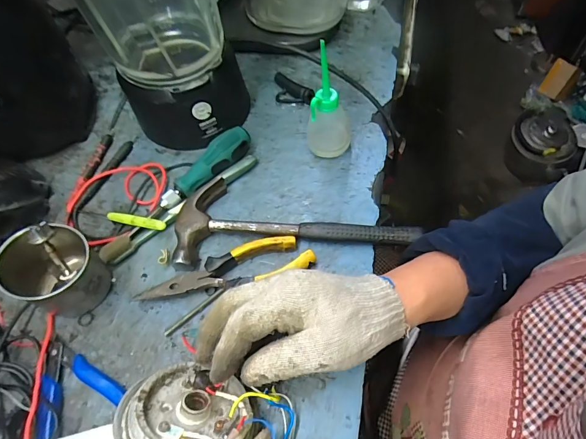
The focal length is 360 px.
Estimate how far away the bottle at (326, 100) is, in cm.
38.4
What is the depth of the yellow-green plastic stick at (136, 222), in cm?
37.3
